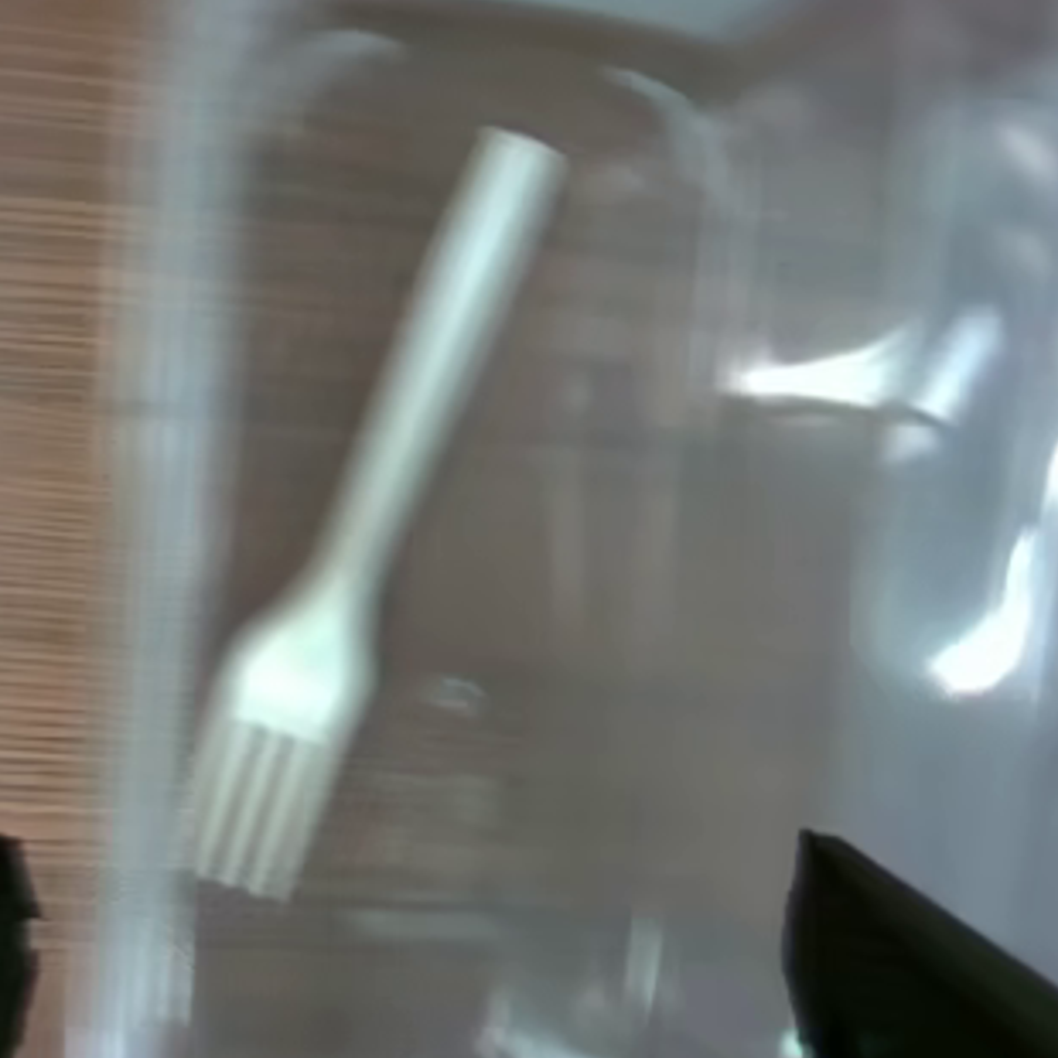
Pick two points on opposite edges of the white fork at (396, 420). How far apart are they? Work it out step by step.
Physical span ≈ 17.9 cm
Endpoints: (218, 878), (508, 134)
Span in pixels = sqrt((508 - 218)^2 + (878 - 134)^2) = 799 px
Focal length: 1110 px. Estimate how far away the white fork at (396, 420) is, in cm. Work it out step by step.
Distance = focal length * physical span / span in pixels = 1110 * 17.9 / 799 = 24.9 cm
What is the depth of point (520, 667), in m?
0.258
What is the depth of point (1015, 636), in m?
0.279
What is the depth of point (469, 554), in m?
0.253
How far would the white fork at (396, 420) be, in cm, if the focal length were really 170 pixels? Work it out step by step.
Distance = focal length * physical span / span in pixels = 170 * 17.9 / 799 = 3.8 cm
